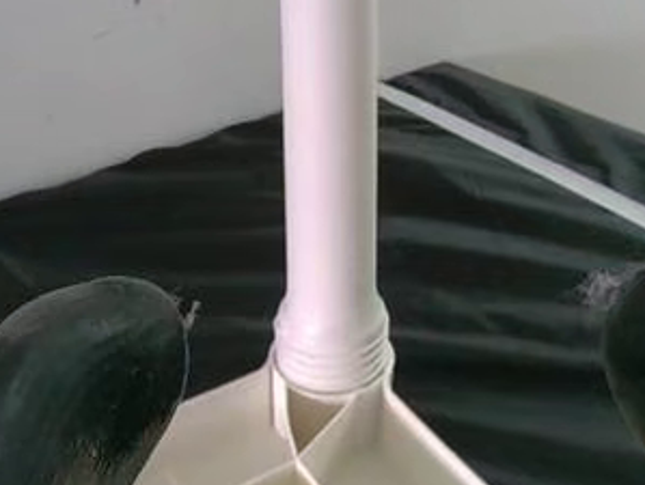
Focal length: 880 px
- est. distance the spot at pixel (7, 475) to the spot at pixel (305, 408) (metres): 0.283
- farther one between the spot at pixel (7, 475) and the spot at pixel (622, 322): spot at pixel (622, 322)
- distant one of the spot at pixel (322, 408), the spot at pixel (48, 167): spot at pixel (48, 167)
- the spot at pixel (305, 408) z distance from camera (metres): 0.341
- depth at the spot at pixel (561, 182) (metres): 0.720
